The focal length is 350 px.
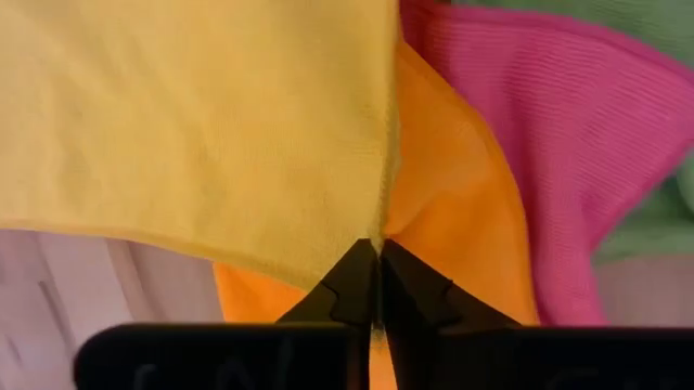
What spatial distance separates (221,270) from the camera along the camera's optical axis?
0.189 m

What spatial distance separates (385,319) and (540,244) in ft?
0.299

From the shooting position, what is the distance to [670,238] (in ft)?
0.550

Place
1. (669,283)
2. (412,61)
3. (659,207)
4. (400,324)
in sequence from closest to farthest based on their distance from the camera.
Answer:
(400,324)
(412,61)
(659,207)
(669,283)

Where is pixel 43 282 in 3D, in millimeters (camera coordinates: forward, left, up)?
(216, 191, -52)

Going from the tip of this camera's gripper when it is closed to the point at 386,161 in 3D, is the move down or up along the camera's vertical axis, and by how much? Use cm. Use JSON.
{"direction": "up", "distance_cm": 3.5}

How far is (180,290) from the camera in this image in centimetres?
21.2

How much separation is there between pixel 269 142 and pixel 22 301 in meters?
0.203

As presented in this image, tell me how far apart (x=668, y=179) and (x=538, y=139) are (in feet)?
0.222

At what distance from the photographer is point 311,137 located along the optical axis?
157 mm

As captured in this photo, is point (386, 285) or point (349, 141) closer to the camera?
point (386, 285)

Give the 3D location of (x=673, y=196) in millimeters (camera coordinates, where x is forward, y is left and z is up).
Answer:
(157, -147, 1)

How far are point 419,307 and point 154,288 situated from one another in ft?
0.656

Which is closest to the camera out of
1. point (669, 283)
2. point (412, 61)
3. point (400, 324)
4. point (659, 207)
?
point (400, 324)

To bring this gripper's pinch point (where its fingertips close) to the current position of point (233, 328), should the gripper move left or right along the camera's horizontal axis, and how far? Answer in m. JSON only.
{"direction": "left", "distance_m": 0.022}

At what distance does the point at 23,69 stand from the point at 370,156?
18.2cm

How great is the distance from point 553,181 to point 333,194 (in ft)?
0.304

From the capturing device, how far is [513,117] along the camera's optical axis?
0.142 metres

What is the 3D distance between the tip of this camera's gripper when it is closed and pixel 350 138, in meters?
0.064

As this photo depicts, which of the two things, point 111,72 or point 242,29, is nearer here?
point 242,29

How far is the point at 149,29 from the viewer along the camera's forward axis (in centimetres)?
16.2

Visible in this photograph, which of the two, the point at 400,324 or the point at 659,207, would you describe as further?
the point at 659,207

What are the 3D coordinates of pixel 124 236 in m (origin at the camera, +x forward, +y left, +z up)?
(0.196, 0.127, -0.022)

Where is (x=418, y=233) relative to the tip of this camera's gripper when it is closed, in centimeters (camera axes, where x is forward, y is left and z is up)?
(4.5, -2.0, 0.4)

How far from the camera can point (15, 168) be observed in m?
0.190

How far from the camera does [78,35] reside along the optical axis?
169 millimetres

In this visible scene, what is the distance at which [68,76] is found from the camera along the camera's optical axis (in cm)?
17.5
